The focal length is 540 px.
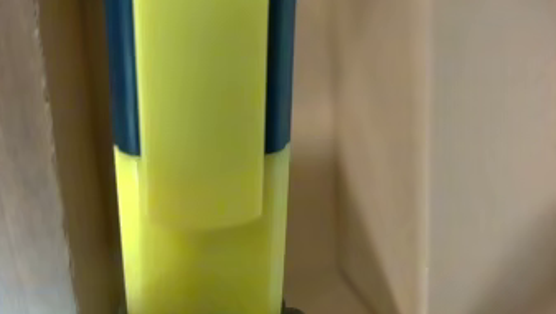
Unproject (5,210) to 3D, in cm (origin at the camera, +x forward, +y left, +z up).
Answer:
(27.0, 14.5, -2.9)

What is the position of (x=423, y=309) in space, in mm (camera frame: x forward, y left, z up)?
(221, -56, -60)

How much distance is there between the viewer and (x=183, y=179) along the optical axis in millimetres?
71

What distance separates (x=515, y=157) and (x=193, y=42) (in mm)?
216

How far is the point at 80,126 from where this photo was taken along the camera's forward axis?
10.05 inches

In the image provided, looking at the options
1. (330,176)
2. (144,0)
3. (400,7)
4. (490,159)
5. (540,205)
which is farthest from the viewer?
(330,176)

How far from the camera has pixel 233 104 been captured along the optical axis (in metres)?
0.067

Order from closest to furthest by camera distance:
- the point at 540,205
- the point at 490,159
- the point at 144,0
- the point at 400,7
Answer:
1. the point at 144,0
2. the point at 400,7
3. the point at 490,159
4. the point at 540,205

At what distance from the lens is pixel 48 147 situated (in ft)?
0.880

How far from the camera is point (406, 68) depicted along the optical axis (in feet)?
0.672

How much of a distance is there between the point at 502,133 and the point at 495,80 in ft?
0.078

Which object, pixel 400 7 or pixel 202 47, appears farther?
pixel 400 7

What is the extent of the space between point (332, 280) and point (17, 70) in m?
0.205

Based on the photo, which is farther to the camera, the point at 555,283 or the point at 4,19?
the point at 555,283

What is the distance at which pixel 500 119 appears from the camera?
236 millimetres

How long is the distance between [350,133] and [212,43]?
0.723 ft

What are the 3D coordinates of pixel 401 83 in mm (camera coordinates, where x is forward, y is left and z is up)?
(210, -46, 28)

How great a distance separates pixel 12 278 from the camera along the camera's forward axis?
279mm

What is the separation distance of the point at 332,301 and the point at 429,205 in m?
0.100

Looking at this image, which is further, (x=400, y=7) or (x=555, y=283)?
(x=555, y=283)

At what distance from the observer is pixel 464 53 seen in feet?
0.694

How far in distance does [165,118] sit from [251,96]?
0.037 feet

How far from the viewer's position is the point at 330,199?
306 millimetres
